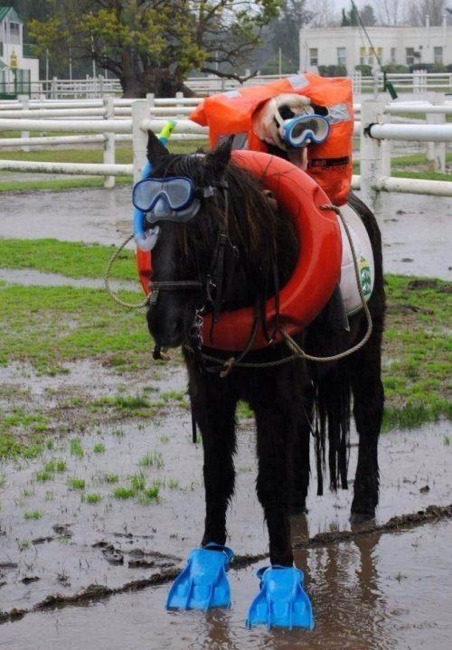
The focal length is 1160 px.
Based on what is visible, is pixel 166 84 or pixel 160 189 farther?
pixel 166 84

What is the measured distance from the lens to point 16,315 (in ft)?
30.5

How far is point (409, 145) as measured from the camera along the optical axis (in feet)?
93.1

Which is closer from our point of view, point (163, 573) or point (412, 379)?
point (163, 573)

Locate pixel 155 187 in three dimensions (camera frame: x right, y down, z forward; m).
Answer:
(-0.23, -0.45, 3.76)

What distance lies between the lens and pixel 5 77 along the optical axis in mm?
64062

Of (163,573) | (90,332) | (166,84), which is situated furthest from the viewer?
(166,84)

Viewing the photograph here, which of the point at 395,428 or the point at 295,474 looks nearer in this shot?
the point at 295,474

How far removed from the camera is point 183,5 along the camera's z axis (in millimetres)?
41062

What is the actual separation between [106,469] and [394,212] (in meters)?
10.3

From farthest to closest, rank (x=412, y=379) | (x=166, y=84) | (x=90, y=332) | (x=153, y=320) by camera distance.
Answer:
1. (x=166, y=84)
2. (x=90, y=332)
3. (x=412, y=379)
4. (x=153, y=320)

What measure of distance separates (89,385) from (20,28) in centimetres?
6780

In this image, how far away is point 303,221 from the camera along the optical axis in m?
4.28

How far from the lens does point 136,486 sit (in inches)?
217

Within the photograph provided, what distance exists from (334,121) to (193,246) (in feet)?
5.26

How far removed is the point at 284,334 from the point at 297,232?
16.2 inches

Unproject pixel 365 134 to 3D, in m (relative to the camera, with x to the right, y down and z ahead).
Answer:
(1.01, -1.38, 8.36)

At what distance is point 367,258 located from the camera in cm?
507

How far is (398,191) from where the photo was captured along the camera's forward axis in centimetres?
848

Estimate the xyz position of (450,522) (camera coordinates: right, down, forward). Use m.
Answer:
(1.00, 0.88, 5.17)

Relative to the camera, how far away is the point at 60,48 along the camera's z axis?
44156 mm

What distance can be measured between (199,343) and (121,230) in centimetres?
1026

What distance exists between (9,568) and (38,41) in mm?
42008
